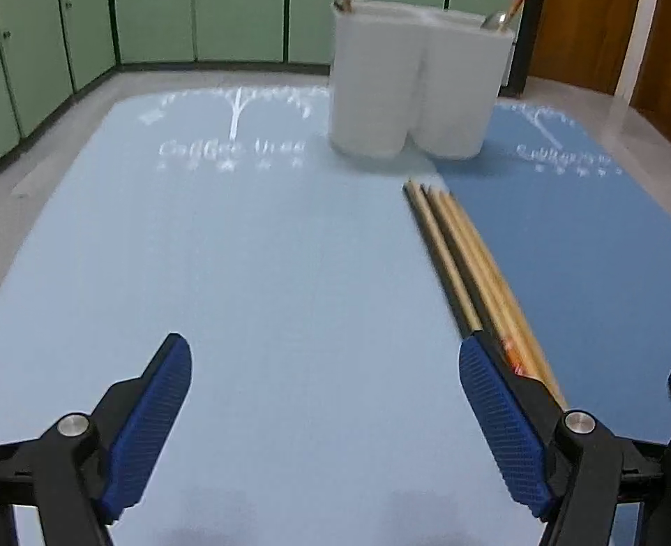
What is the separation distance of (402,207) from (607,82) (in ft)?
9.535

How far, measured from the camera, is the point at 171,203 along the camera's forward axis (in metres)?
0.295

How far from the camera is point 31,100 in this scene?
127.0 cm

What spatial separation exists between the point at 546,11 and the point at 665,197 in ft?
4.612

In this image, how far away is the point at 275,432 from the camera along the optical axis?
0.184 m

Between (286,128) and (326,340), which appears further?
(286,128)

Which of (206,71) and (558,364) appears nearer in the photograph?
(558,364)

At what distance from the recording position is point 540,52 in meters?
2.183

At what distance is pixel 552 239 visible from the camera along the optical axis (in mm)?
296

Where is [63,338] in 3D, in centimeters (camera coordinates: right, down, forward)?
(-15.2, 4.1, 20.4)

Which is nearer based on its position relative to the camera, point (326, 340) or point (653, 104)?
point (326, 340)

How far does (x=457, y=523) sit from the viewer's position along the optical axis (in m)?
0.155

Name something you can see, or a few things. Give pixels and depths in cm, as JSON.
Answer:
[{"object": "spoon", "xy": [496, 20], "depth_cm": 31.3}, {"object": "light blue mat", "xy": [213, 277], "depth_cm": 24.8}]

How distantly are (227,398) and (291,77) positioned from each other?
76.78 inches

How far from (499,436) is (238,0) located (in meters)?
2.103

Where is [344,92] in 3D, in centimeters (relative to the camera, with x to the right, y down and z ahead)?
(0.8, -14.4, 32.1)

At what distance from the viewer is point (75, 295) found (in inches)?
8.89

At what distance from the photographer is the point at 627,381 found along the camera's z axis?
0.673 ft
